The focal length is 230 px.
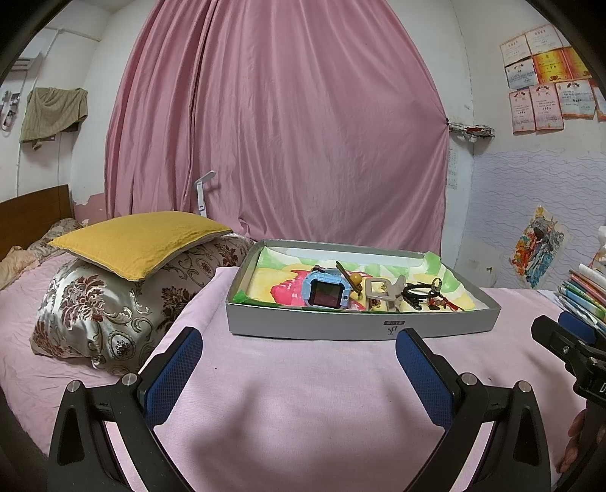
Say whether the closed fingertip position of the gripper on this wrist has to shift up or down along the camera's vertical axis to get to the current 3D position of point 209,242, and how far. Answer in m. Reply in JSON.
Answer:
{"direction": "up", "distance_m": 0.120}

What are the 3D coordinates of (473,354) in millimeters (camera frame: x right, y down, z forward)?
(200, 104, 197)

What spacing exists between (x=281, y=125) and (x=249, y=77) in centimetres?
40.5

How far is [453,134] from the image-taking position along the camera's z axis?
112.2cm

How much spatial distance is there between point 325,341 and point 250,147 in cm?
131.6

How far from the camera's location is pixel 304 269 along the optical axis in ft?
1.306

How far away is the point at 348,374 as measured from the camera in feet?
0.600

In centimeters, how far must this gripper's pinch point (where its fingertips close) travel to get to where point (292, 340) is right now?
10.1

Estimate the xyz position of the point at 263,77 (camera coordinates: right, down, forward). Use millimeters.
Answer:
(-219, -1144, 1079)

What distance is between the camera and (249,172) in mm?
1306

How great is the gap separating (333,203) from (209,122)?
3.126 feet

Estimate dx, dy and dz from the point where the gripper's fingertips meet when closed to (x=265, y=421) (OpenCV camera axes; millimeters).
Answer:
(-23, 75, 3)

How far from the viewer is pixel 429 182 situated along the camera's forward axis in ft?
4.017

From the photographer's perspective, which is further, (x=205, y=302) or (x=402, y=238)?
(x=402, y=238)

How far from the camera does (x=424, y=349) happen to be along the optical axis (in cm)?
8.4

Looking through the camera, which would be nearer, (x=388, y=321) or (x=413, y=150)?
(x=388, y=321)

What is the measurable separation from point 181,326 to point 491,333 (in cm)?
39.3

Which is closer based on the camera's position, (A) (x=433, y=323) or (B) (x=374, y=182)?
(A) (x=433, y=323)

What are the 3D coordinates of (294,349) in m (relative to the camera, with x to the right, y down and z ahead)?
(-0.005, 0.081, 0.211)

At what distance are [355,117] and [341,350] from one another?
4.354ft

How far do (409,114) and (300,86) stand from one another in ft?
2.199

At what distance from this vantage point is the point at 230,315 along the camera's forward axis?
212 mm

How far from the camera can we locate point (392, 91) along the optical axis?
1026 mm

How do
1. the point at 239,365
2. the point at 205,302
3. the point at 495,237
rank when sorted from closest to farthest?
1. the point at 239,365
2. the point at 205,302
3. the point at 495,237

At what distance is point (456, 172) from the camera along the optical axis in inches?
47.77

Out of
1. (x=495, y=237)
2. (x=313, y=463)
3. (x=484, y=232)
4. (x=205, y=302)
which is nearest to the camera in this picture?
(x=313, y=463)

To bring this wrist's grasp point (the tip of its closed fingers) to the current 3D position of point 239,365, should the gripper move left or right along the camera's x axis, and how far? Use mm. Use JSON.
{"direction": "left", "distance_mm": 51}
